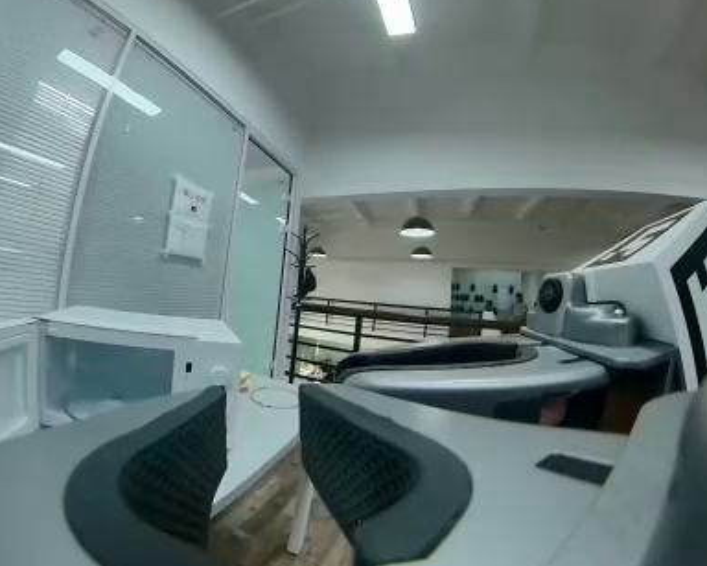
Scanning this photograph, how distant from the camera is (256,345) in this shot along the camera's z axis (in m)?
2.306

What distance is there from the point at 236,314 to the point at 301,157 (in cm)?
174.4

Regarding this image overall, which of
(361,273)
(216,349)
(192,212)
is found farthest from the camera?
(361,273)

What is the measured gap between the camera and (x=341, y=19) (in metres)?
1.839

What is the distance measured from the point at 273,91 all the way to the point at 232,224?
4.478 feet

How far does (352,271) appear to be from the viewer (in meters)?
4.995

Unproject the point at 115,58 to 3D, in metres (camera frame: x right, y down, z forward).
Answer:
(-1.036, -1.064, 0.717)

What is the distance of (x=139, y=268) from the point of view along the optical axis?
1071 millimetres

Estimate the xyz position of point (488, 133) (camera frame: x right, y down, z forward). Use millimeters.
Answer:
(1300, -1290, 2357)

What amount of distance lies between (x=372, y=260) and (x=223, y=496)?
4.689 meters

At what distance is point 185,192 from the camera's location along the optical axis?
1297 mm

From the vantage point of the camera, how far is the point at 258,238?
2168 mm

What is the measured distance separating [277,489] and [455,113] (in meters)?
3.234

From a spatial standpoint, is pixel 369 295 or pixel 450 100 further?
pixel 369 295

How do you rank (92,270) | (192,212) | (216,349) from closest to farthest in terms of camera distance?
(216,349) < (92,270) < (192,212)

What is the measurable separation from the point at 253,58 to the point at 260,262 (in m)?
1.763

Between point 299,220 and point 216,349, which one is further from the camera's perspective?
point 299,220

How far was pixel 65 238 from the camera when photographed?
0.692 meters

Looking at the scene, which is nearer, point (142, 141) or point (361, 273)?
point (142, 141)

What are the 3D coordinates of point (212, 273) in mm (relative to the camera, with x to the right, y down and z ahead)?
(-884, -46, 1608)

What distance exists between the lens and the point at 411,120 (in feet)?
8.286

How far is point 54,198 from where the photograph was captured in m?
0.621

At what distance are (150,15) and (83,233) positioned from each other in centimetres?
128.3
